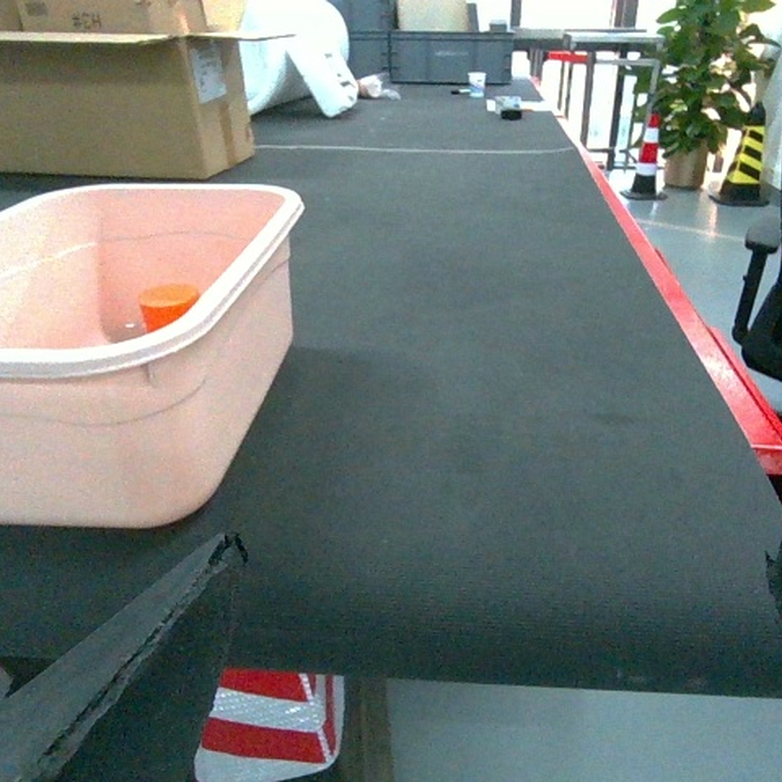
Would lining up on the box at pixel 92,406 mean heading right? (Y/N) N
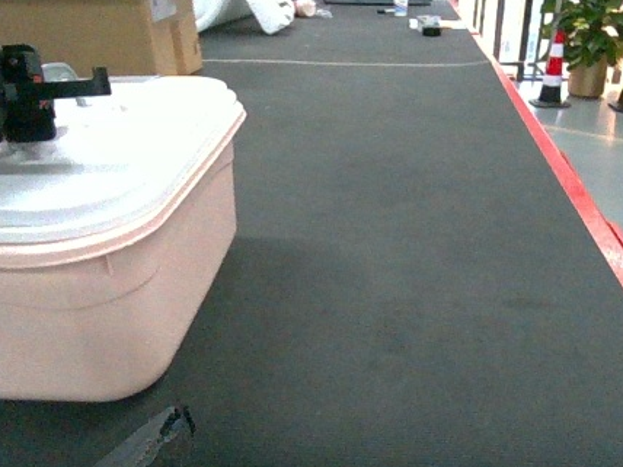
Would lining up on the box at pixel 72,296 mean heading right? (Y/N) N
